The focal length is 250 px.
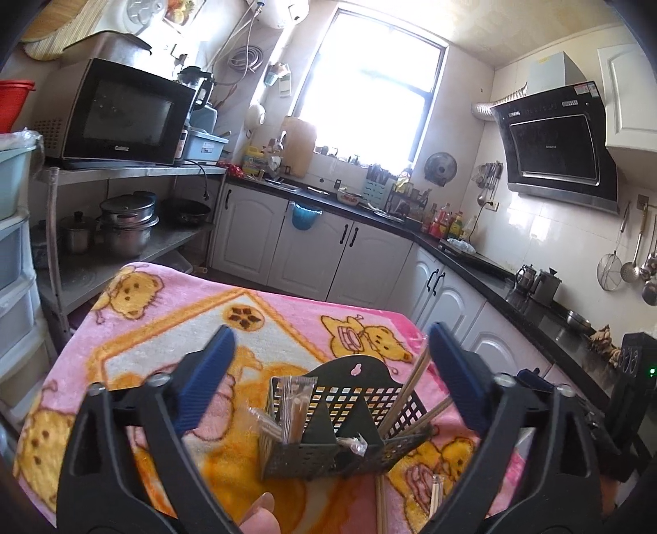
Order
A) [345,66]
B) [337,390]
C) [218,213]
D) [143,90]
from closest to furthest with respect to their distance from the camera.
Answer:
[337,390], [143,90], [218,213], [345,66]

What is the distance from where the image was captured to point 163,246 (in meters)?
0.944

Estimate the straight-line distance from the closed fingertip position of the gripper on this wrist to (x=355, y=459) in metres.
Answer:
0.203

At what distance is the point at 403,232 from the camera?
1.547m

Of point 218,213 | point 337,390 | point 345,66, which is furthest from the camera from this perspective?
point 345,66

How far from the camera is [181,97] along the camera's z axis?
21.58 inches

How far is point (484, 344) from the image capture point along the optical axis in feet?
2.367

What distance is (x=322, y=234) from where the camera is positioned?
5.044 ft

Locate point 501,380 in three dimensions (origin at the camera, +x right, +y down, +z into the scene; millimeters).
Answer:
(61, 42, 67)

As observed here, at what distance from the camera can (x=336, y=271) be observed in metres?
1.621

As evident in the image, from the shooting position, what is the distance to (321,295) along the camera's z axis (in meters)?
1.682

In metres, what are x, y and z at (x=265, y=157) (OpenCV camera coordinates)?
(-0.461, -0.779, 1.729)

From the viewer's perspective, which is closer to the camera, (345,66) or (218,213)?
(218,213)

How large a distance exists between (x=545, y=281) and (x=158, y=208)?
2.021m

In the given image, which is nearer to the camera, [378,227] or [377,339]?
[377,339]

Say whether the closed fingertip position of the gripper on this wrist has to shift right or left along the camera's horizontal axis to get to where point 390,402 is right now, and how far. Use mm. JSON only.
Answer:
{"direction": "right", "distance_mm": 81}

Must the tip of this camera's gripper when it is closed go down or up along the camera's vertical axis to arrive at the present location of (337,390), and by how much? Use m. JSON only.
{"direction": "down", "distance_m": 0.108}

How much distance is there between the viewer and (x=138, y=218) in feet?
2.302

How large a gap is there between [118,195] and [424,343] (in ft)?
4.662

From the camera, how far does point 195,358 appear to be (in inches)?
3.17

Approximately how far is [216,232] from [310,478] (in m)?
1.547

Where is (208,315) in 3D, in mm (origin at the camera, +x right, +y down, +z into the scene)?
(-239, 107, 460)

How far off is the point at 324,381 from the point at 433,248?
119.2 cm

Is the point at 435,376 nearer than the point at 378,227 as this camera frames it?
Yes

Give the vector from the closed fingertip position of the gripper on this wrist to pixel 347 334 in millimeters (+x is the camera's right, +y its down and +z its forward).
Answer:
(44, 133, 437)

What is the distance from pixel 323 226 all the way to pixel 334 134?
3.151 feet

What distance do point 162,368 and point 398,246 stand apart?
1.477 meters
